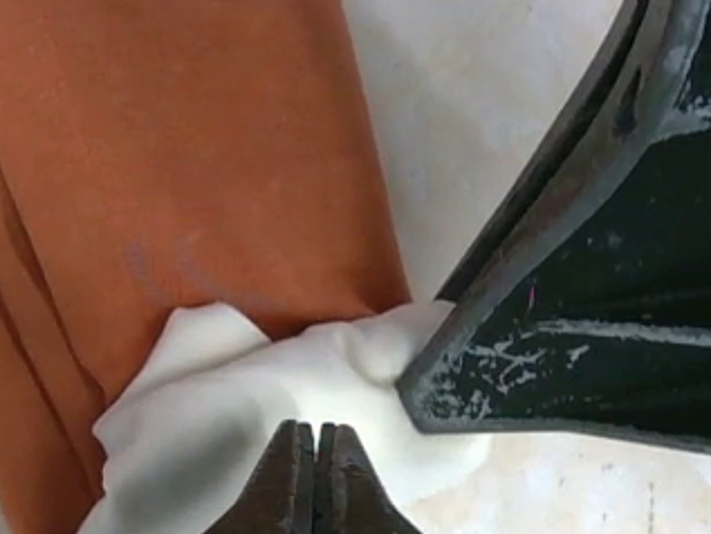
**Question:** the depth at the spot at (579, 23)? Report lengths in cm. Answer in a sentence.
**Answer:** Relative to the camera, the spot at (579, 23) sits at a depth of 23.4cm.

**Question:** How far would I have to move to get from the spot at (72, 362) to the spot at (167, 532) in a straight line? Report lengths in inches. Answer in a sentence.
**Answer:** The Euclidean distance from the spot at (72, 362) to the spot at (167, 532) measures 1.3in.

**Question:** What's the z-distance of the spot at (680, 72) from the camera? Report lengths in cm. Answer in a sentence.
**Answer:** The z-distance from the camera to the spot at (680, 72) is 10.9cm.

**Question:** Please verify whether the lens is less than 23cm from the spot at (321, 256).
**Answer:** Yes.

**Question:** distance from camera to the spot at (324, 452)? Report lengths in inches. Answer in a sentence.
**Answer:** The spot at (324, 452) sits 5.2in from the camera.

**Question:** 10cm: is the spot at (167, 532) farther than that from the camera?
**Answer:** Yes.

